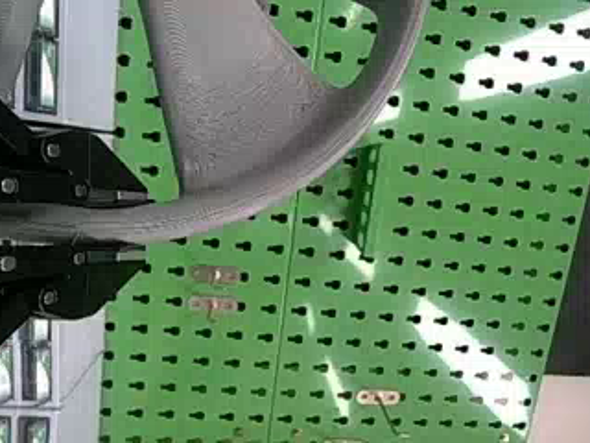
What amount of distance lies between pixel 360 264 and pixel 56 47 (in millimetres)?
489

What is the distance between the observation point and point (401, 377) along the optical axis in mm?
686

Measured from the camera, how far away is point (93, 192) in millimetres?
121

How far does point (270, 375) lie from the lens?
66.3 centimetres

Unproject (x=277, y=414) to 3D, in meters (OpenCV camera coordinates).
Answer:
(-0.030, 0.330, 0.677)

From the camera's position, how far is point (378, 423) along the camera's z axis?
2.294ft

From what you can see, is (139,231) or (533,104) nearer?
(139,231)

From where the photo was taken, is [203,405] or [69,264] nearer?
[69,264]

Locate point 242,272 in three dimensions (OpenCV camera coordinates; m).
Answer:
(-0.083, 0.081, 0.641)

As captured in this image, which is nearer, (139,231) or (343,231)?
(139,231)

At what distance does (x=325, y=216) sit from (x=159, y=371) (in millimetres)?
366

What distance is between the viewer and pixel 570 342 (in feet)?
2.603

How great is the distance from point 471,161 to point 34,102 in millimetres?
597

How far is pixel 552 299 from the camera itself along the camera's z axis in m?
0.695

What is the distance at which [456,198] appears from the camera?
64.1 centimetres

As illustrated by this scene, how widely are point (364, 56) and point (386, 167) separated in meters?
0.179

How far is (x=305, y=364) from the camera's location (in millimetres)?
666

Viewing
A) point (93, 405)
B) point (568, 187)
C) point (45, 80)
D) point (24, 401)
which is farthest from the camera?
point (568, 187)

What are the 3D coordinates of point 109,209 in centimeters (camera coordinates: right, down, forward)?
(-6.1, -0.4, 13.2)

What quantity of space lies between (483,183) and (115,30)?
1.948 ft

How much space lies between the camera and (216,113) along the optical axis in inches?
6.40

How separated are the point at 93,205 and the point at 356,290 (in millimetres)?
562

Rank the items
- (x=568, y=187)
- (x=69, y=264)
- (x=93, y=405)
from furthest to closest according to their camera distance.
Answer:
(x=568, y=187), (x=93, y=405), (x=69, y=264)
